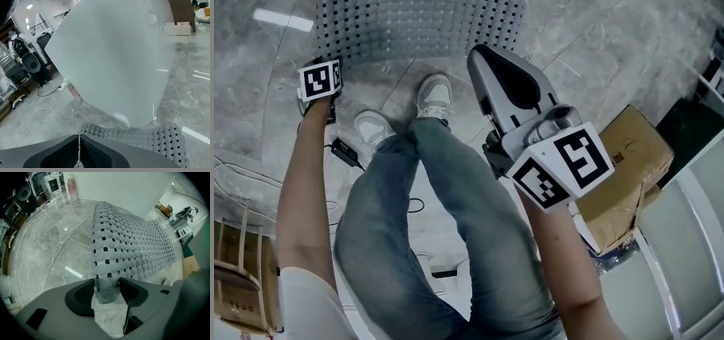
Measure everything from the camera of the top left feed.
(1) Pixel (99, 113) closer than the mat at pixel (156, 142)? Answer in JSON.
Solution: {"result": false}
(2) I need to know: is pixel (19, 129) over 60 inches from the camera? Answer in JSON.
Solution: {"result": false}
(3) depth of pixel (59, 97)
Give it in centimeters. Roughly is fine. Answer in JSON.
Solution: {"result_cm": 103}
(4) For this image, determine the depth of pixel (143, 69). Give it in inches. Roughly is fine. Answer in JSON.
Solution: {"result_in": 10}
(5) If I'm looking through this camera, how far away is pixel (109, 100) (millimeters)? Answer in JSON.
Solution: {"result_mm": 432}
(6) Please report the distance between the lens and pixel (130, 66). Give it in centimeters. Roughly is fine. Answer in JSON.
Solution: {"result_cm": 25}
